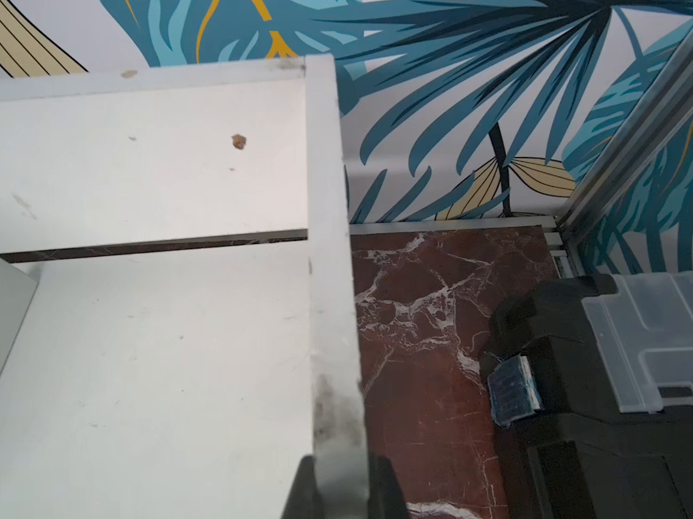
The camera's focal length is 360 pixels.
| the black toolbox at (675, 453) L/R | Right |
